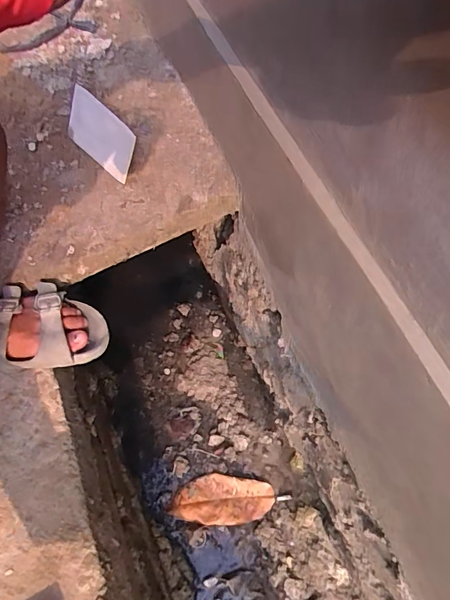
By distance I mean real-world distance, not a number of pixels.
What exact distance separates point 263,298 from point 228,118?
27.1 cm

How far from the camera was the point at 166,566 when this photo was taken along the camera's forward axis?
29.96 inches

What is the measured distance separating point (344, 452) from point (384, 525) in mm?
90

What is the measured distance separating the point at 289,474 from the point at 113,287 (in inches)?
24.02

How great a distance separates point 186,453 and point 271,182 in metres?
0.616

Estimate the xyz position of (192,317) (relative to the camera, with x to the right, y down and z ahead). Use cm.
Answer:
(-8.0, 4.3, 103.0)

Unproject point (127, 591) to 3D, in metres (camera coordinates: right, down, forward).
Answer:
(-0.124, 0.371, 0.529)

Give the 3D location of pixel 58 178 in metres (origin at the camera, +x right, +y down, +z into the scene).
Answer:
(-0.263, -0.191, 0.657)

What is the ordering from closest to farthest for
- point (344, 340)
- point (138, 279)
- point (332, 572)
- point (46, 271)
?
point (344, 340)
point (46, 271)
point (332, 572)
point (138, 279)

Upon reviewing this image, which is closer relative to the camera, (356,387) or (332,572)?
(356,387)

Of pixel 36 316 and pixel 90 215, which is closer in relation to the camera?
pixel 36 316

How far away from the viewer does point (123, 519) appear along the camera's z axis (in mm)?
653

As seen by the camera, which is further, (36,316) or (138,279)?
(138,279)

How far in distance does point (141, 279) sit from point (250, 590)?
2.351 feet

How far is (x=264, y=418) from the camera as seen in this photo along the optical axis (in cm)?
92.8

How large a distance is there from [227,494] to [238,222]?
56.6cm

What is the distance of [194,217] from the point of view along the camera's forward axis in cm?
60.8

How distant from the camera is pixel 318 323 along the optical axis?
0.495 metres

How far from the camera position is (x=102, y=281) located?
1068 mm

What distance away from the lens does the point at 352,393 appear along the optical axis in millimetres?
468

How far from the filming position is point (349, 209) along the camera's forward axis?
397 millimetres

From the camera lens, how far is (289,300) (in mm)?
558

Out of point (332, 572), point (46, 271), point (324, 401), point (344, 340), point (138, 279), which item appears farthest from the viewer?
point (138, 279)
